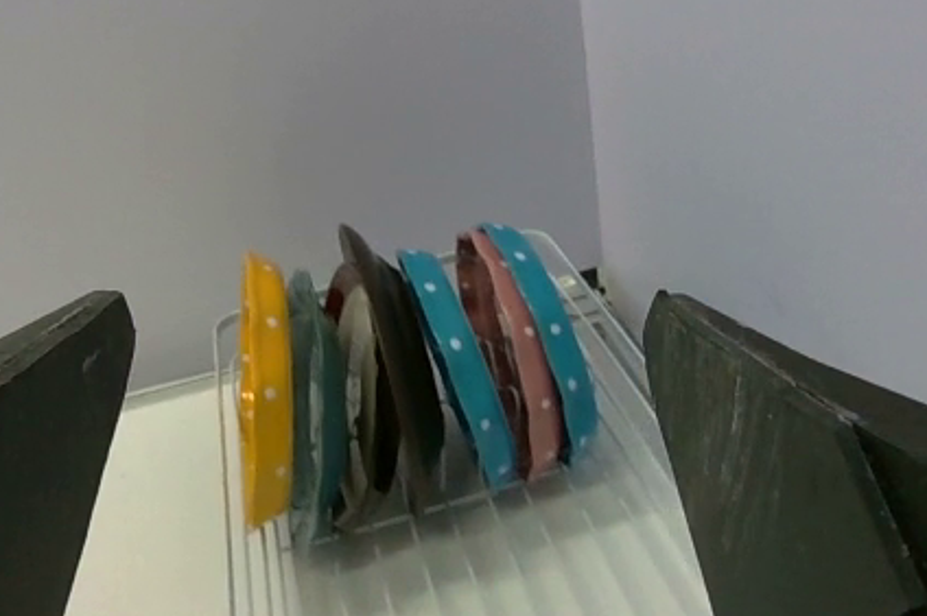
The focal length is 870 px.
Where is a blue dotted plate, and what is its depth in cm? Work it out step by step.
Location: (554, 346)
Endpoints: (515, 231), (585, 444)
Apparent span = sqrt((585 - 515)^2 + (444 - 231)^2) = 224 px
Actual span: about 15.3 cm
Distance from the camera = focal length * actual span / apparent span = 870 * 15.3 / 224 = 59.4 cm
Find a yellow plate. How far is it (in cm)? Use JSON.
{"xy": [263, 389], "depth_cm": 52.1}
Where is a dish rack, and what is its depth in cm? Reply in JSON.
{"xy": [455, 608], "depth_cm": 58.3}
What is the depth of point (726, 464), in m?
0.11
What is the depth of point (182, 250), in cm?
82.2
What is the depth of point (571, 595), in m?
0.58
